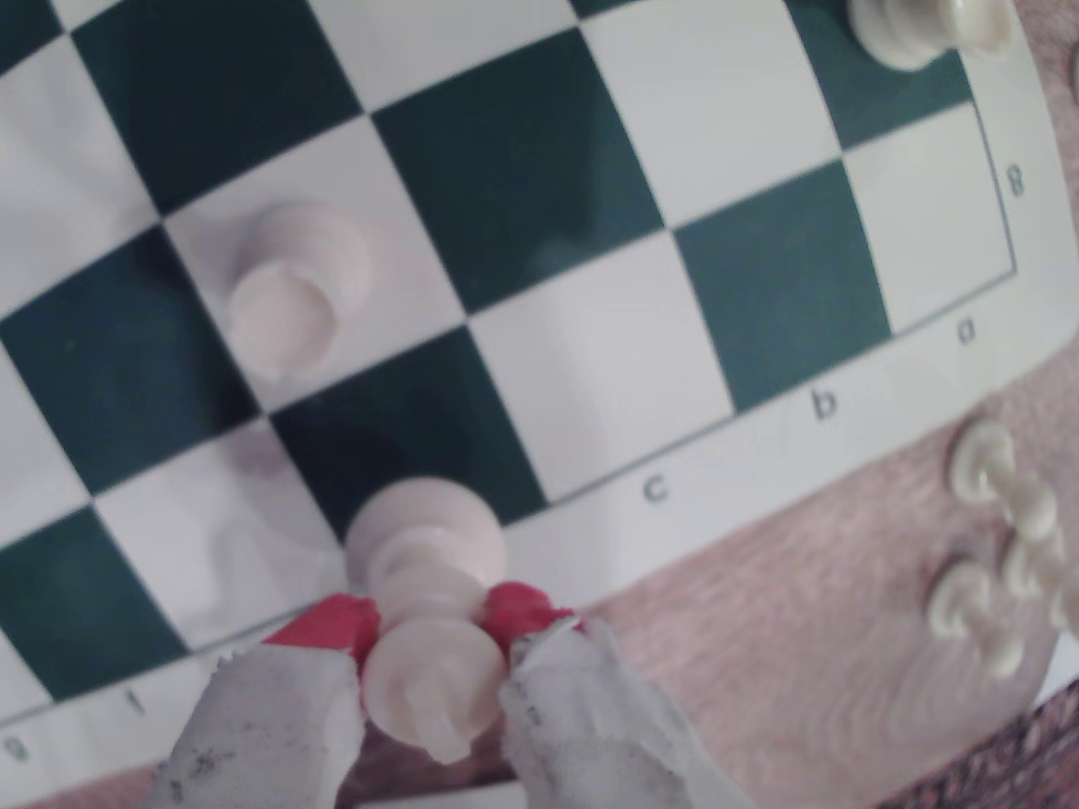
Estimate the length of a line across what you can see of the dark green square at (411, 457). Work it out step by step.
Actual size ≈ 3.5 cm
Edges: (318, 502), (507, 413)
Apparent size = √((507 - 318)² + (502 - 413)²) = 209 px
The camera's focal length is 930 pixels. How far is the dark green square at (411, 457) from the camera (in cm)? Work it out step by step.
Distance = focal length × actual size / apparent size = 930 × 3.5 / 209 = 15.6 cm
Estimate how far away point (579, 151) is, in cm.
13.6
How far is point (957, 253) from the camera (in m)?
0.142
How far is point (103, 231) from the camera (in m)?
0.138
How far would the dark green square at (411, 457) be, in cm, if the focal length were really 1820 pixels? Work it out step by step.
Distance = focal length × actual size / apparent size = 1820 × 3.5 / 209 = 30.5 cm
